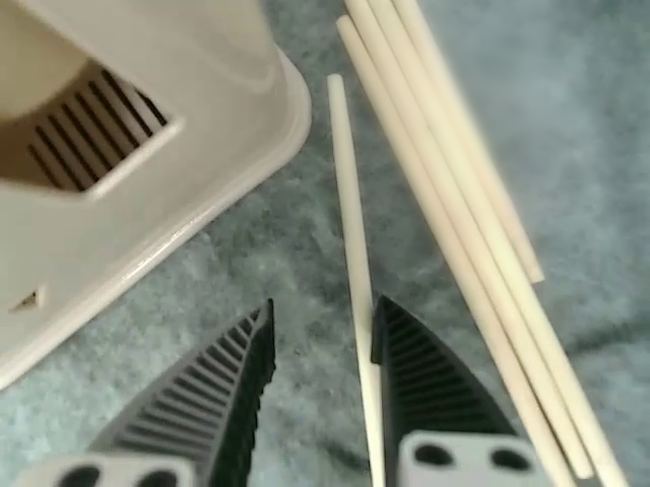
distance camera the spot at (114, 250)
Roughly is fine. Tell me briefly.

Approximately 0.12 meters.

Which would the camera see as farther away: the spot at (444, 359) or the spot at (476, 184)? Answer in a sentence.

That would be the spot at (476, 184).

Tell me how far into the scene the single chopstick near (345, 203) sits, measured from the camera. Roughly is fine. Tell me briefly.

Looks like 0.13 meters.

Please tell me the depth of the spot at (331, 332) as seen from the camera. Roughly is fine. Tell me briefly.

Looks like 0.13 meters.

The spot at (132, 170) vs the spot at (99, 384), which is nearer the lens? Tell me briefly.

The spot at (132, 170), it seems.

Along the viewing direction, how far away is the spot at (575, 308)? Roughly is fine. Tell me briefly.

Roughly 0.13 meters.

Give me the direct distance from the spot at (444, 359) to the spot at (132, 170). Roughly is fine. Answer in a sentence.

They're about 0.08 meters apart.

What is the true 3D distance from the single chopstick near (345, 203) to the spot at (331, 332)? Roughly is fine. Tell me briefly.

Around 0.04 meters.

